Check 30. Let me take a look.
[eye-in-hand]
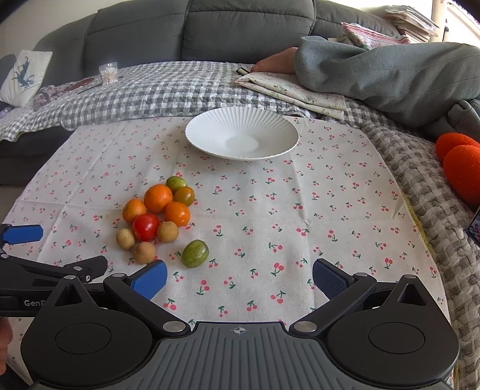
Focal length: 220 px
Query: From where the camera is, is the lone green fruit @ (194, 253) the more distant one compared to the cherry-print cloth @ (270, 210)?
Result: no
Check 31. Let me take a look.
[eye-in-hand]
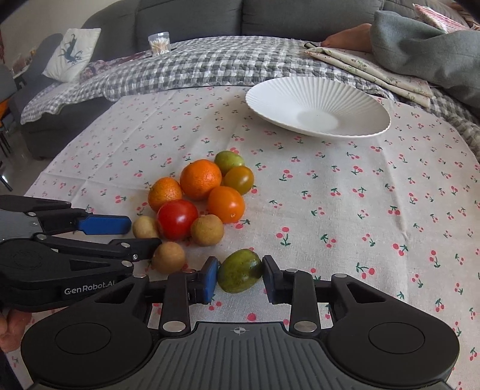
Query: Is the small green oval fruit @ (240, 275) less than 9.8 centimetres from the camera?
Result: no
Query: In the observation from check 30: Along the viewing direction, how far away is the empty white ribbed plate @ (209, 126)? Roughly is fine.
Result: 45 centimetres
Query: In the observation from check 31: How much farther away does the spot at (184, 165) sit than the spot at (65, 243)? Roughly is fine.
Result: 17 centimetres
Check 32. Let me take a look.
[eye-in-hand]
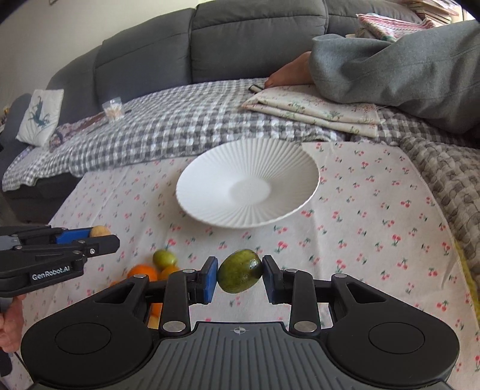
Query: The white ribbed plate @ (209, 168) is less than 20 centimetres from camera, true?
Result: no
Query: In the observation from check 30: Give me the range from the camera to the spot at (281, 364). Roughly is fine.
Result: 4 centimetres
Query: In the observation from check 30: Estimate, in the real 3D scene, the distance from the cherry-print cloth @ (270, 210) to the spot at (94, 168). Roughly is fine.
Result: 36 centimetres
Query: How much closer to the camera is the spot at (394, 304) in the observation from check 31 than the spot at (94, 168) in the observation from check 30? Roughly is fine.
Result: 33 centimetres
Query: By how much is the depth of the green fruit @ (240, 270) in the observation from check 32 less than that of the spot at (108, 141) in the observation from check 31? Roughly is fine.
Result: 22 centimetres
